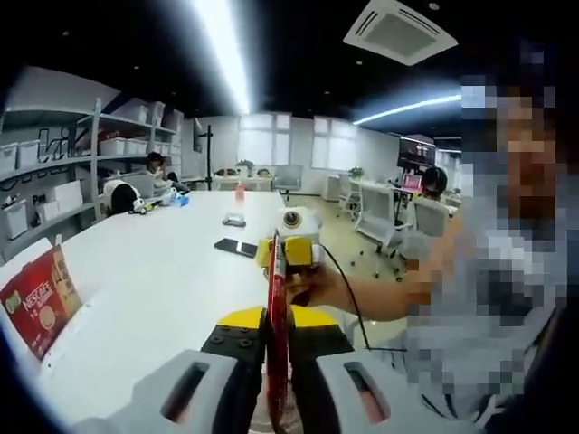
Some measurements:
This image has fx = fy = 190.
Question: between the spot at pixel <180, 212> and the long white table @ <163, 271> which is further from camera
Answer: spot at pixel <180, 212>

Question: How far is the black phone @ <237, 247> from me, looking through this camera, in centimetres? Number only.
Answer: 66.2

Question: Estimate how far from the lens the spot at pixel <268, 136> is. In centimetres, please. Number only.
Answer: 471.6

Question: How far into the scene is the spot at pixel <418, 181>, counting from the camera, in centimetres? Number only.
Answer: 227.0

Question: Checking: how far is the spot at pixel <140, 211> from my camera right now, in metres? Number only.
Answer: 0.950

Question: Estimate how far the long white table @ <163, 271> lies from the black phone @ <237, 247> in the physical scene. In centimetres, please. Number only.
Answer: 27.8

